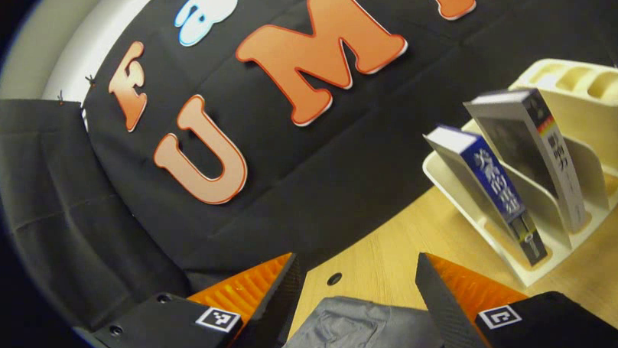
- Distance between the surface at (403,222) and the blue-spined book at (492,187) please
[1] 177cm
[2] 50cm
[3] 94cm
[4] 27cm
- 2
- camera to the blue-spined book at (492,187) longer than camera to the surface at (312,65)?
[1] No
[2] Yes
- 1
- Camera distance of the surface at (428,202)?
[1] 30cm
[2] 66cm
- 2
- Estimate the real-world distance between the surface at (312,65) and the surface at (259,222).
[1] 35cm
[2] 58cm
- 2
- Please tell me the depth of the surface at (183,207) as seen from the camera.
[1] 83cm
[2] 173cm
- 1
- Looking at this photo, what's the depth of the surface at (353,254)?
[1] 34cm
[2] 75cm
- 2
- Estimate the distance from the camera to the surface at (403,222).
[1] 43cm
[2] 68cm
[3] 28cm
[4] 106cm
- 2
